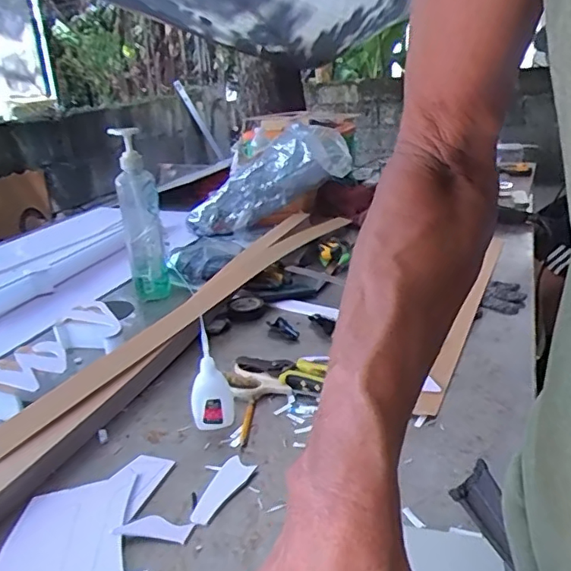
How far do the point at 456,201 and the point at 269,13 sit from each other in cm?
214.0

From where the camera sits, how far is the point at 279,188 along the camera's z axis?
122.2 centimetres

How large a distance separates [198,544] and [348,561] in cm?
26.8

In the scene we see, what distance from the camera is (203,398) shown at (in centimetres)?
57.4

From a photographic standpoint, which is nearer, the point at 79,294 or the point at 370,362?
the point at 370,362

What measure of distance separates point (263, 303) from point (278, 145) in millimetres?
474

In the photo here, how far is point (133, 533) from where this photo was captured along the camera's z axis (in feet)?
1.481

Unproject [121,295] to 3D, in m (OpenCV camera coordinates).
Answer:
(-0.300, 0.019, 0.993)

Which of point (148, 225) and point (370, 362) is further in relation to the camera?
point (148, 225)

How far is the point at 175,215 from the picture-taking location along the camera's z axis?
1.328 meters

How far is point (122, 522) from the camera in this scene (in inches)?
18.31

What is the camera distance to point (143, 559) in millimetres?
434

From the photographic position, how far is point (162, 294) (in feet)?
3.092

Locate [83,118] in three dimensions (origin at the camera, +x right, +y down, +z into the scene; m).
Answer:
(-0.940, -0.777, 2.524)

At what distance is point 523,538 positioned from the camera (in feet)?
1.100

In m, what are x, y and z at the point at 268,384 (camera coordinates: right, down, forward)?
(-0.021, 0.119, 0.650)

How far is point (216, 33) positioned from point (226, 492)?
2.236 metres

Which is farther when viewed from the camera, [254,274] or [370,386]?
[254,274]

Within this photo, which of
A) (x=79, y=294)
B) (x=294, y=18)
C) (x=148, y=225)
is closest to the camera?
(x=148, y=225)

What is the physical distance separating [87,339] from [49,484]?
0.992 feet

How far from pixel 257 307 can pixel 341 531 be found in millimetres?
649

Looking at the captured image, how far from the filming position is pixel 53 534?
17.90 inches

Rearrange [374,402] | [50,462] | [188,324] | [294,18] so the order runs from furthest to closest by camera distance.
[294,18] → [188,324] → [50,462] → [374,402]
